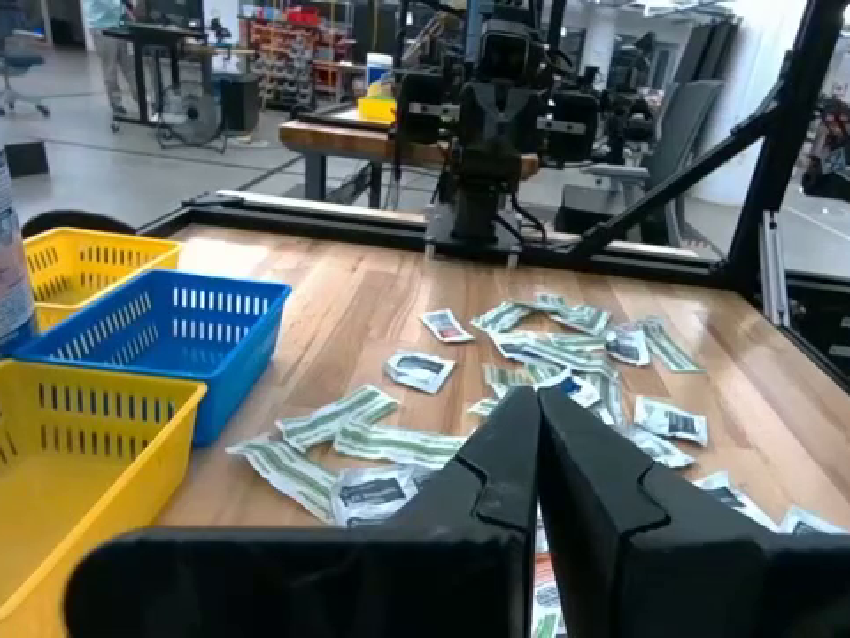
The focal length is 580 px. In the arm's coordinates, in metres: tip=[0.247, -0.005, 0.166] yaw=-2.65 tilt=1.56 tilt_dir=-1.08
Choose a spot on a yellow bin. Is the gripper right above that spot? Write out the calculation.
Yellow bin: at (52, 442)
Spot straight below the gripper: below the picture
Error right in the picture: about -0.235 m
Error up in the picture: about 0.182 m
Picture right, in the arm's axes = (cos(yaw), sin(yaw)) = (cos(-2.65), sin(-2.65)) = (-0.882, -0.472)
Picture up, in the arm's axes = (-sin(yaw), cos(yaw)) = (0.472, -0.882)
Move = error right * picture right + error up * picture up = -0.235 * (-0.882, -0.472) + 0.182 * (0.472, -0.882) = (0.293, -0.050) m
Goal = tip + move = (0.247, -0.005) + (0.293, -0.050) = (0.540, -0.055) m
Length of the move = sqrt(0.293^2 + (-0.050)^2) = 0.297 m
Lined up (within 0.02 m)? 0.297 >= 0.02, so no
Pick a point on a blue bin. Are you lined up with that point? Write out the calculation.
Blue bin: at (186, 326)
Spot straight below the gripper: below the picture
Error right in the picture: about -0.231 m
Error up in the picture: about 0.330 m
Picture right, in the arm's axes = (cos(yaw), sin(yaw)) = (cos(-2.65), sin(-2.65)) = (-0.882, -0.472)
Picture up, in the arm's axes = (-sin(yaw), cos(yaw)) = (0.472, -0.882)
Move = error right * picture right + error up * picture up = -0.231 * (-0.882, -0.472) + 0.330 * (0.472, -0.882) = (0.360, -0.182) m
Goal = tip + move = (0.247, -0.005) + (0.360, -0.182) = (0.607, -0.187) m
Length of the move = sqrt(0.360^2 + (-0.182)^2) = 0.403 m
Lined up (within 0.02 m)? 0.403 >= 0.02, so no
